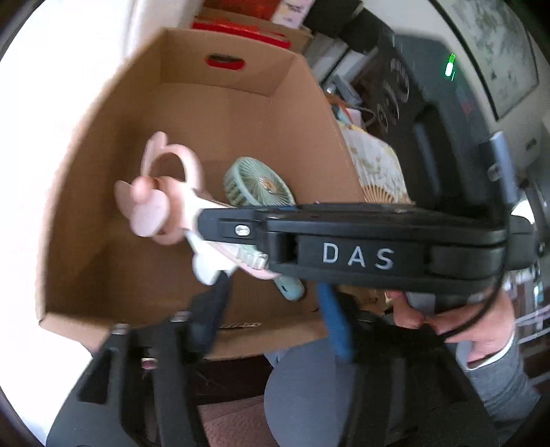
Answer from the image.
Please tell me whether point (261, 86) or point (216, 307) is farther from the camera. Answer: point (261, 86)
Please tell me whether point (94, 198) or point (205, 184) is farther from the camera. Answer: point (205, 184)
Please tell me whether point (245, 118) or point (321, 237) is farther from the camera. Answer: point (245, 118)
